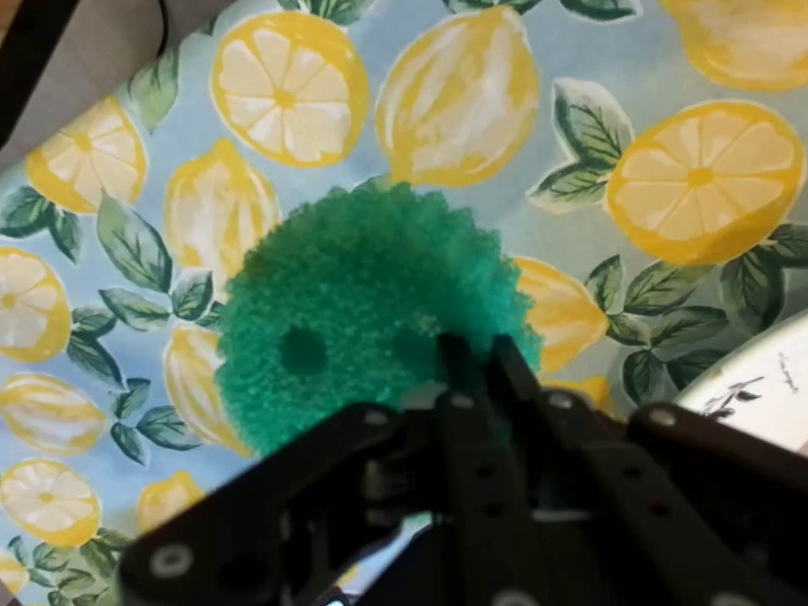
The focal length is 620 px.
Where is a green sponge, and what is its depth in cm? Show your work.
Location: (349, 304)
Endpoints: (219, 347), (507, 257)
Size in pixels = √((507 - 219)² + (347 - 257)²) = 302 px
True size ≈ 8.6 cm
Distance = focal length × true size / size in pixels = 620 × 8.6 / 302 = 17.7 cm
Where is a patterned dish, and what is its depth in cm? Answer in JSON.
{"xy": [804, 380], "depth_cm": 29.3}
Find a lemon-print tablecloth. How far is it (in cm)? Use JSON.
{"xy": [586, 50], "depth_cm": 27.7}
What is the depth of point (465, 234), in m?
0.16
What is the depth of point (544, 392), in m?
0.13
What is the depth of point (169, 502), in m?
0.42
